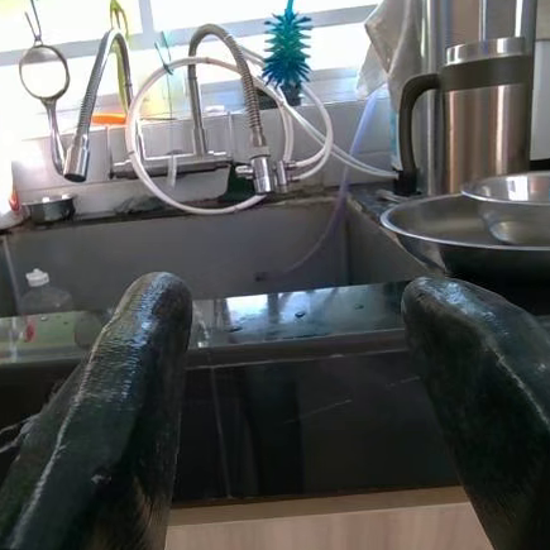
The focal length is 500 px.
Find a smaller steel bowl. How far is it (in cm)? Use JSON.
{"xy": [49, 209], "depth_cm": 76.4}
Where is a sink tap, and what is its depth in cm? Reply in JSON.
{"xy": [75, 167], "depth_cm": 54.1}
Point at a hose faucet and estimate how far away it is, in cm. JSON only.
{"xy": [269, 182], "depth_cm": 57.3}
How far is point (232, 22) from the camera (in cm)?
76.4
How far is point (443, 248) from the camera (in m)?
0.32
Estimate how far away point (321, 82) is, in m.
0.83
